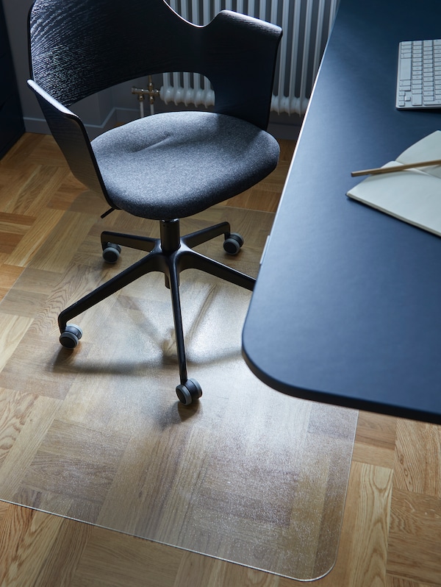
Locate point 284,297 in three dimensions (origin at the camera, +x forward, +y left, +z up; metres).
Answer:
(0.78, -0.08, 0.00)

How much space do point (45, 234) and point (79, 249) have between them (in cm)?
15

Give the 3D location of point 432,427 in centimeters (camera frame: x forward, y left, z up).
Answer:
(154, -52, -33)

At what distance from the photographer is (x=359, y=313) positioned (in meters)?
0.75

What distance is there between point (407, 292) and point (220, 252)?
1260 mm

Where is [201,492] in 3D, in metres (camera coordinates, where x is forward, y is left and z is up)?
(1.40, 0.04, -0.44)

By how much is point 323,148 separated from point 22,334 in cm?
106

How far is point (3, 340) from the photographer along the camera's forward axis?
1.74 meters

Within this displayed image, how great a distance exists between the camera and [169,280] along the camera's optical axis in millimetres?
1702

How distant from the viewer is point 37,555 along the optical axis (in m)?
1.29

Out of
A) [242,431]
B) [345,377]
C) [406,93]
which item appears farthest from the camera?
[242,431]

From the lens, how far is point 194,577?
1.26 metres

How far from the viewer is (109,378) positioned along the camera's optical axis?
5.40 ft

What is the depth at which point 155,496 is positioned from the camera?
1.39 metres

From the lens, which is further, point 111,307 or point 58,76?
point 111,307

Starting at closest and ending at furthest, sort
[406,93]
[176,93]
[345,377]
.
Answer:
[345,377]
[406,93]
[176,93]

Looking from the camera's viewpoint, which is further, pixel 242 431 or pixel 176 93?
pixel 176 93

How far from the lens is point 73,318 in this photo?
71.1 inches

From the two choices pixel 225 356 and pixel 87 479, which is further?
pixel 225 356

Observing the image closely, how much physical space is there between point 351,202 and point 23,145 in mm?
1963

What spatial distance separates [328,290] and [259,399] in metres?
0.85

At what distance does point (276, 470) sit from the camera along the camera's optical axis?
1.44 metres

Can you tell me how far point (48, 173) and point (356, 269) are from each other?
1.83 metres
